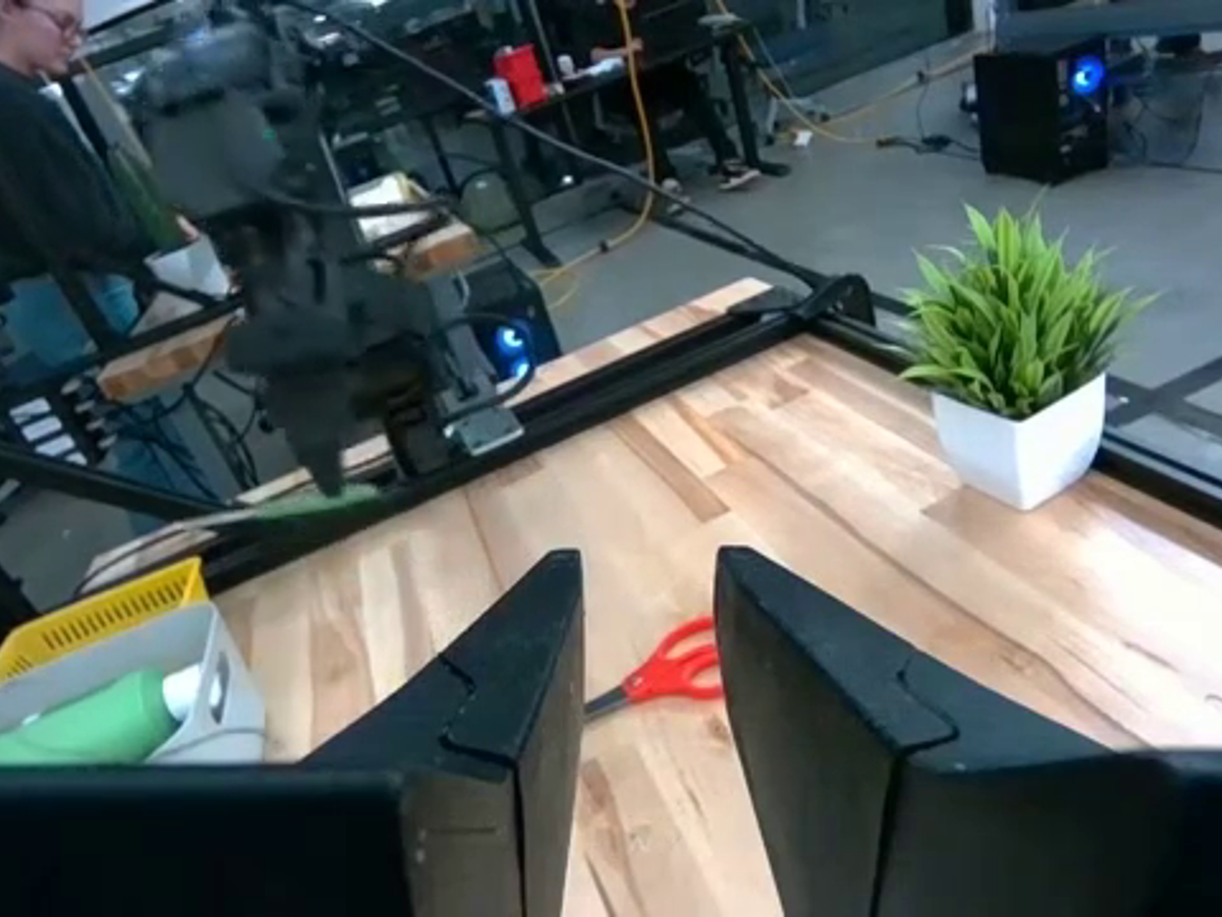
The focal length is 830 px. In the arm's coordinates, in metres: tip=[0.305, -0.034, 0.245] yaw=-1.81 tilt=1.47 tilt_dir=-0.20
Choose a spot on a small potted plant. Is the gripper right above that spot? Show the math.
Small potted plant: at (1017, 309)
Going straight down, the gripper lands: below the image
Gap right in the image ≈ 0.182 m
Gap up in the image ≈ 0.335 m
Image right, in the arm's axes = (cos(yaw), sin(yaw)) = (cos(-1.81), sin(-1.81)) = (-0.237, -0.972)
Image up, in the arm's axes = (-sin(yaw), cos(yaw)) = (0.972, -0.237)
Move = gap right × image right + gap up × image up = 0.182 × (-0.237, -0.972) + 0.335 × (0.972, -0.237) = (0.282, -0.256) m
Target = tip + move = (0.305, -0.034) + (0.282, -0.256) = (0.587, -0.290) m
Length of the move = √(0.282² + (-0.256)²) = 0.381 m
Lined up (within 0.02 m)? 0.381 ≥ 0.02, so no
